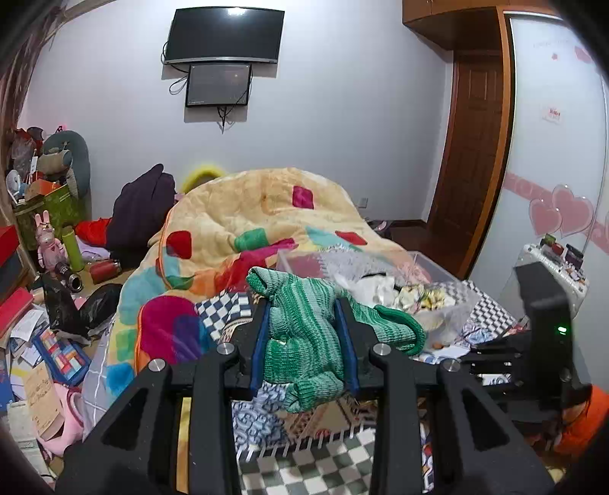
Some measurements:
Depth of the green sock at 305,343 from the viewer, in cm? 10.0
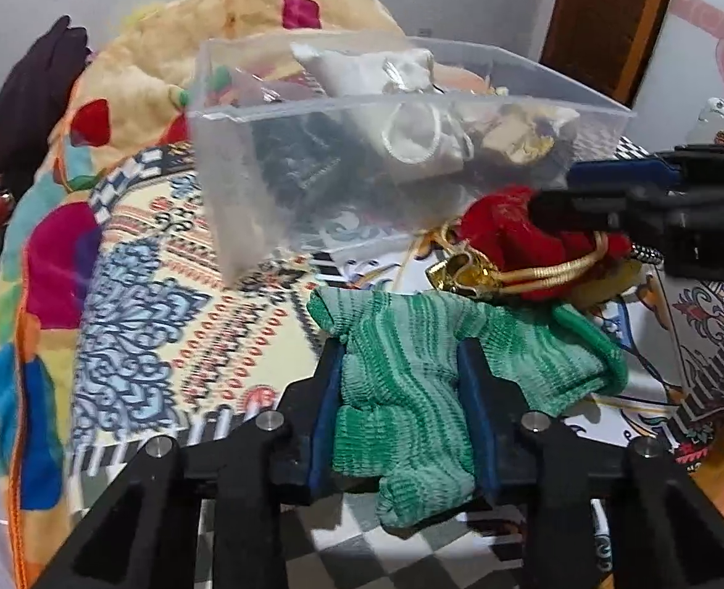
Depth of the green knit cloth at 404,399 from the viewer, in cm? 10.2
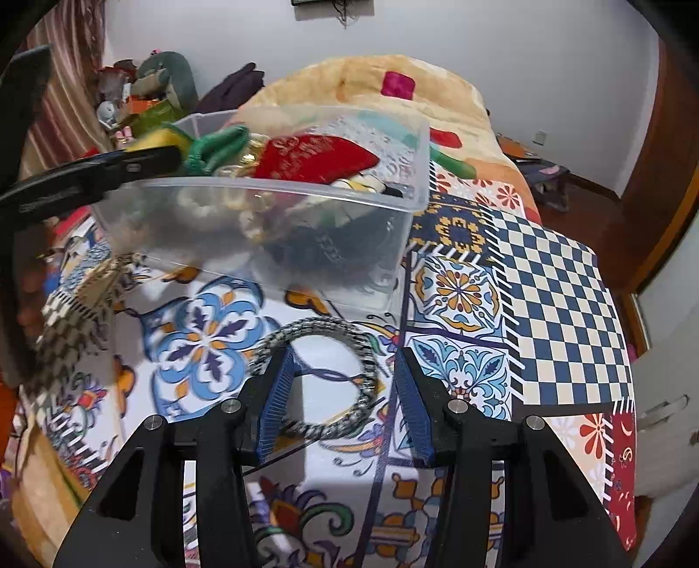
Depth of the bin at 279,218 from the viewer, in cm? 11.5
